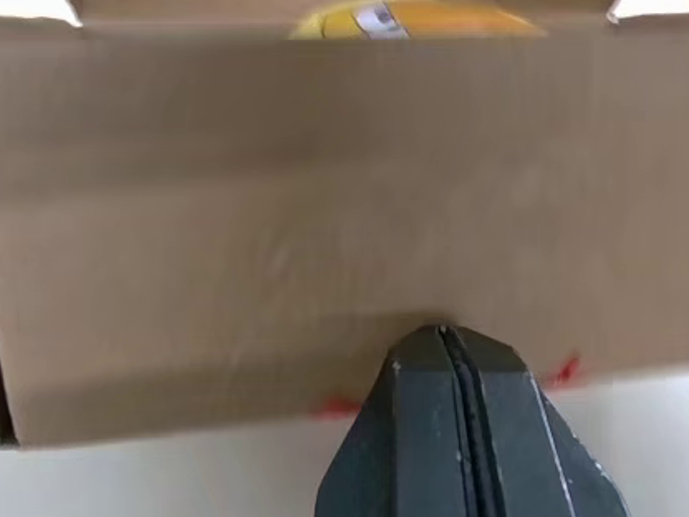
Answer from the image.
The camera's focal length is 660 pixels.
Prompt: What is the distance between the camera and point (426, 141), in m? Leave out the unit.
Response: 0.085

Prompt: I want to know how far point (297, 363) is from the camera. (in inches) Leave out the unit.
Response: 3.7

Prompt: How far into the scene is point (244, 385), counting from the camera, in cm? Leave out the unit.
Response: 9.6

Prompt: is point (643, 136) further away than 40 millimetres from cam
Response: Yep

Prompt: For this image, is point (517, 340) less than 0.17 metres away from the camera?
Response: Yep

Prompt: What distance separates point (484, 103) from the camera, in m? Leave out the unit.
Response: 0.083

